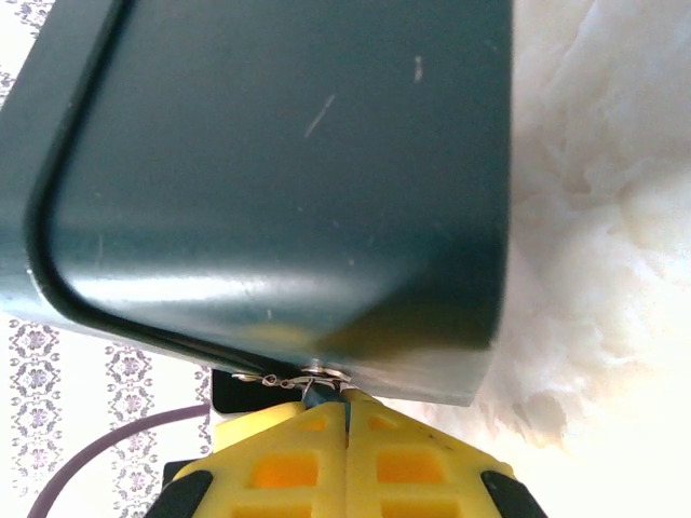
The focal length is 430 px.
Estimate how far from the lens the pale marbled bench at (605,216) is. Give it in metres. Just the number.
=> 0.150
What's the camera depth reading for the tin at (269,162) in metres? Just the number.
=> 0.055
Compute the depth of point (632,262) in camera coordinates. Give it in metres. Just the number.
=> 0.140
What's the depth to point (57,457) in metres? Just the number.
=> 0.645
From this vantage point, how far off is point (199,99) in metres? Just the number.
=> 0.062
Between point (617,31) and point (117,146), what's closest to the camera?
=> point (117,146)
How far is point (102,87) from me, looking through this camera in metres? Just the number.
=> 0.066
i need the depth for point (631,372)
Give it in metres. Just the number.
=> 0.145
